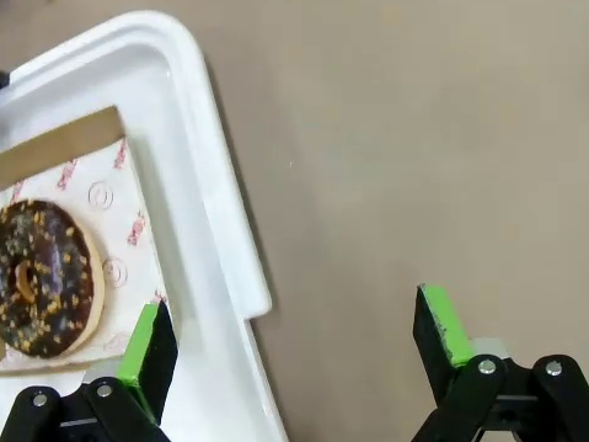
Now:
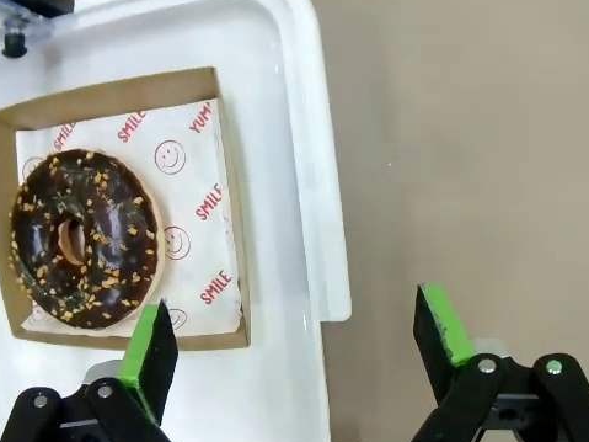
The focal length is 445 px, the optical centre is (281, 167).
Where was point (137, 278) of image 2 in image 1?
[76, 301]
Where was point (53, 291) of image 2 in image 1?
[12, 323]
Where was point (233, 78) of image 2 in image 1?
[141, 116]
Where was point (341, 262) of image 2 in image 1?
[251, 258]
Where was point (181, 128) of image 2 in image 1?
[106, 169]
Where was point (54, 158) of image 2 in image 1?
[5, 209]
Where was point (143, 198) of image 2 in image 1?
[74, 229]
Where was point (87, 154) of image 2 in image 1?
[29, 201]
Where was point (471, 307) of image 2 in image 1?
[407, 289]
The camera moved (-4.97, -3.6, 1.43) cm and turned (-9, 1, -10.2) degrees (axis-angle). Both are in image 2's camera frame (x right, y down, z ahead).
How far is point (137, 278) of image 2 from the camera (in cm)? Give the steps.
Match in image 1: (76, 301)
Lens distortion: too large to triangulate
Estimated depth: about 19.7 cm
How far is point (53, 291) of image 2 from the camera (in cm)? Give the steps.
Match in image 1: (12, 323)
Lens distortion: too large to triangulate
Estimated depth: about 19.9 cm
